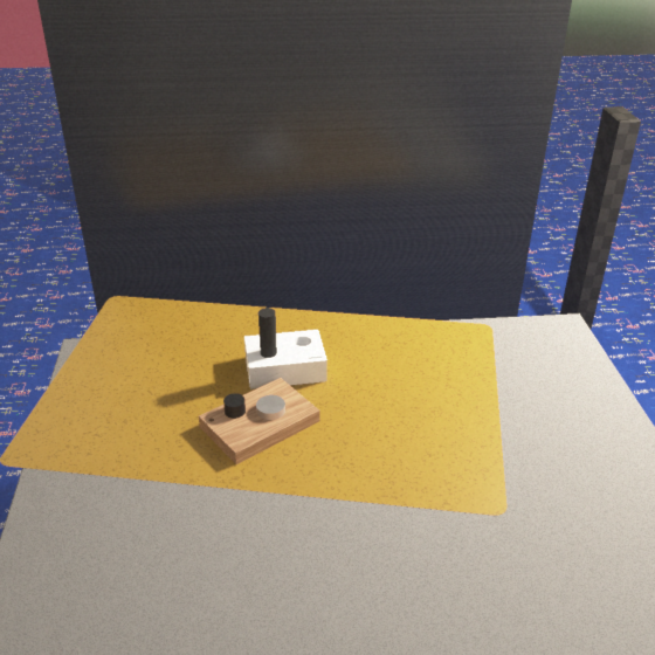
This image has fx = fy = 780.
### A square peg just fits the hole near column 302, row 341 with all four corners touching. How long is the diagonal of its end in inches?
~1.0in.

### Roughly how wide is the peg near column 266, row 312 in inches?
~0.9in.

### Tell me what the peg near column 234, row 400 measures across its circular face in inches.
~1.1in.

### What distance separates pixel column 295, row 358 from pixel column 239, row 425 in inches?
~5.5in.

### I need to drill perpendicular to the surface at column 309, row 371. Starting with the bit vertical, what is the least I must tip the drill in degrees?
~90 degrees.

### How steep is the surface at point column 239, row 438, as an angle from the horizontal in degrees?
~0 degrees.

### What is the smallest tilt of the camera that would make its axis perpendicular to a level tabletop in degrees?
~56 degrees.

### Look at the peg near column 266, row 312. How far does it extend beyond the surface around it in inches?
~2.7in.

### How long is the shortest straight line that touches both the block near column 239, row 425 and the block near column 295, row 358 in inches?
~0.2in.

